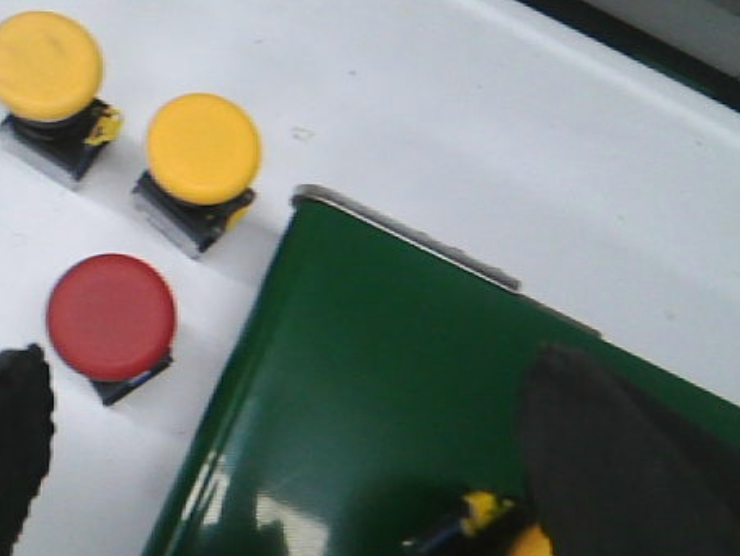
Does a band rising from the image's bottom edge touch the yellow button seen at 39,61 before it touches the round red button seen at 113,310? no
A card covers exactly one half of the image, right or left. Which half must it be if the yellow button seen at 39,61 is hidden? left
